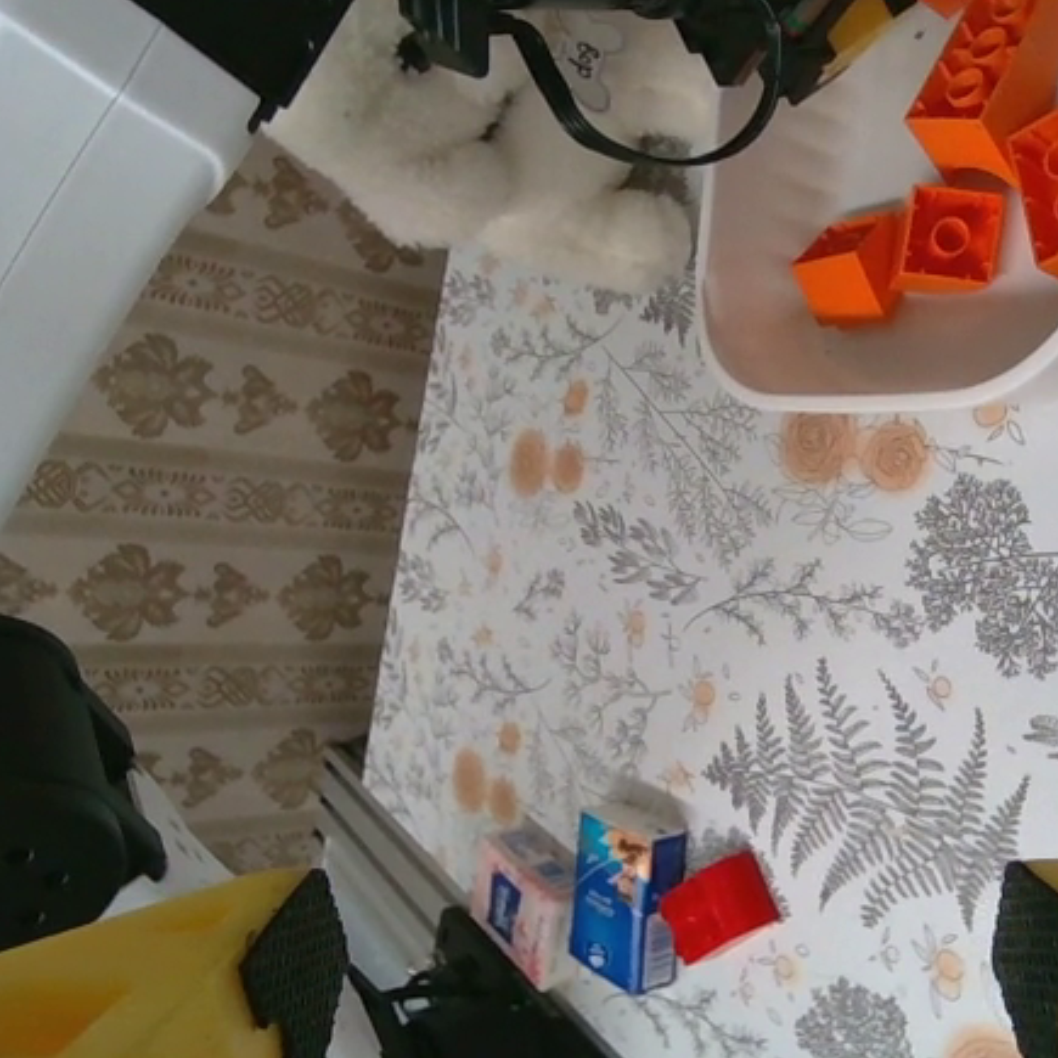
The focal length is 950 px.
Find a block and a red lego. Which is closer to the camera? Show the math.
Block: pixel (988, 86), depth ≈ 31.2 cm
Red lego: pixel (718, 905), depth ≈ 40.4 cm
Comparison: 31.2 < 40.4
Closer: block
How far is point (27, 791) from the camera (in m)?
0.238
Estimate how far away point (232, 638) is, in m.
0.689
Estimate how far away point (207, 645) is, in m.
0.680
